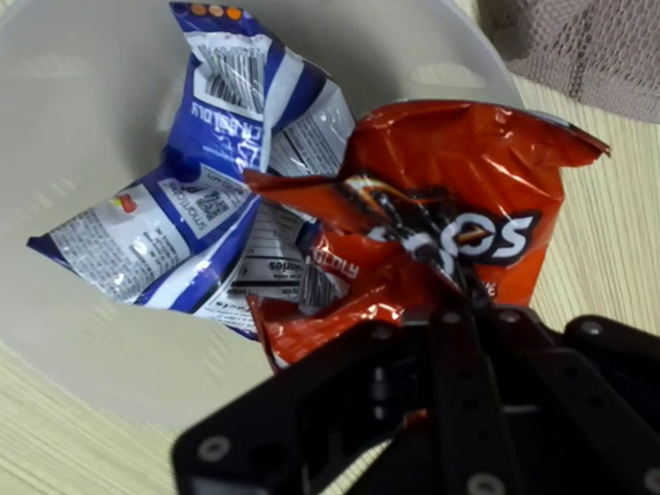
the blue chip bag at (212, 148) depth from viewpoint (cm) ... 20.6
point (250, 143) depth from viewpoint (cm) ... 19.7
point (215, 30) depth from viewpoint (cm) ... 17.9
point (10, 92) depth from viewpoint (cm) ... 15.7
point (149, 185) depth from viewpoint (cm) ... 21.0
point (605, 128) depth from viewpoint (cm) ... 27.0
point (86, 185) observed depth (cm) ... 25.2
camera depth of point (39, 128) (cm) ... 18.3
